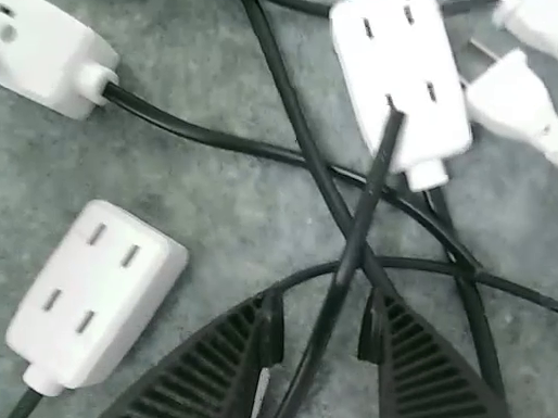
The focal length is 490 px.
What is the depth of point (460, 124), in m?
0.14
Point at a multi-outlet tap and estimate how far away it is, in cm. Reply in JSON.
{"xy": [401, 64], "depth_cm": 13.9}
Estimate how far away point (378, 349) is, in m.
0.11
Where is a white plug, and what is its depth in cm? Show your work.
Position in the image: (520, 102)
Edge pixels: (486, 69), (553, 164)
Span in pixels = sqrt((553 - 486)**2 + (164 - 69)**2) = 116 px
True span ~ 3.4 cm
Depth = focal length * true span / span in pixels = 490 * 3.4 / 116 = 14.4 cm
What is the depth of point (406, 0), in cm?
13.8
